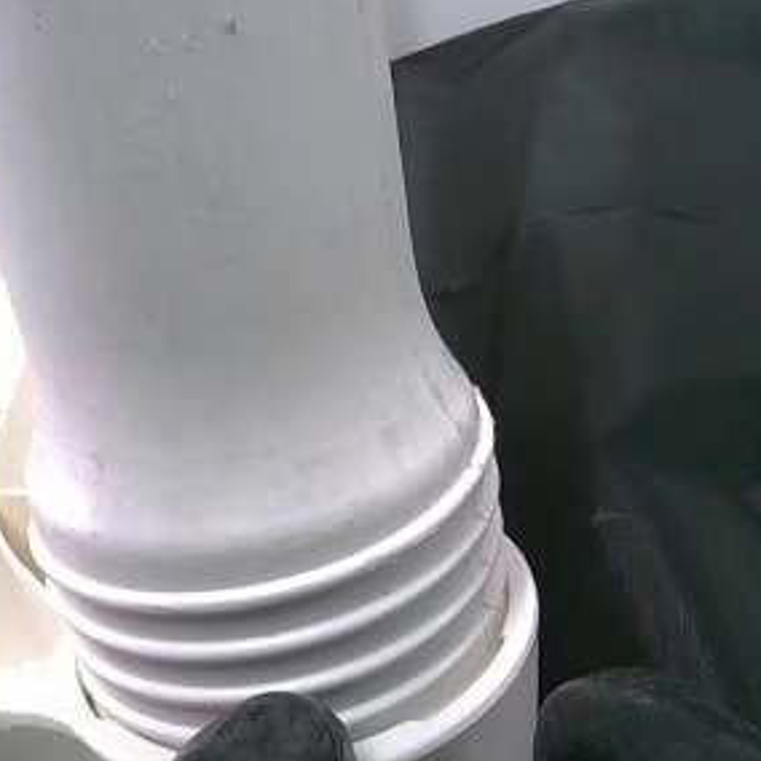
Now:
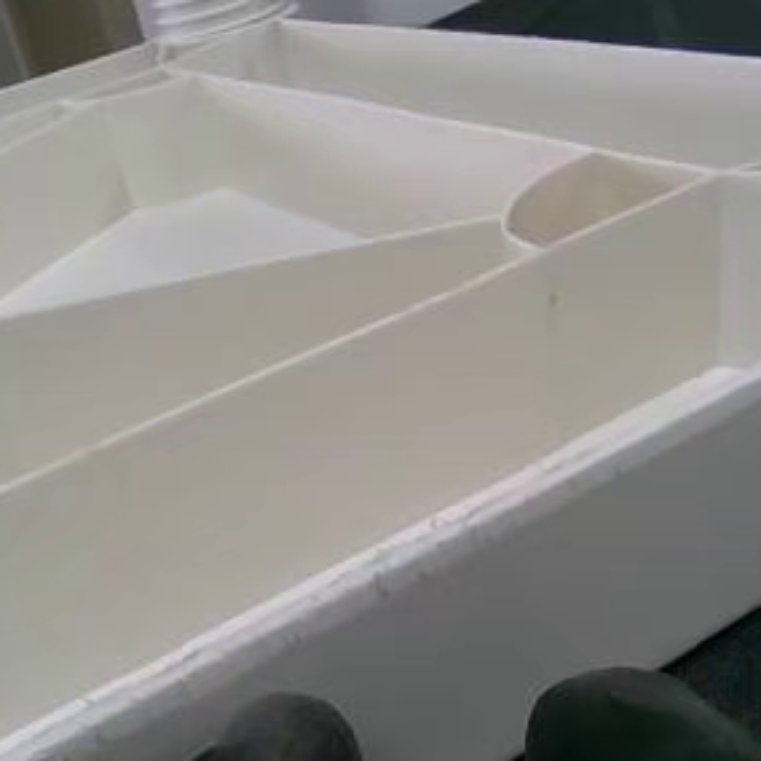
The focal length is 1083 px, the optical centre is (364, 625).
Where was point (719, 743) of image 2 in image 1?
on the gripper
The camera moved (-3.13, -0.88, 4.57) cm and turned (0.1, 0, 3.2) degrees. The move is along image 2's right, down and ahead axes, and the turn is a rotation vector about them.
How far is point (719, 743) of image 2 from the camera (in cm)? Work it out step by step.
Same point in image 1: it moves with the camera, so can't triangulate
Depth by eye: about 7.7 cm
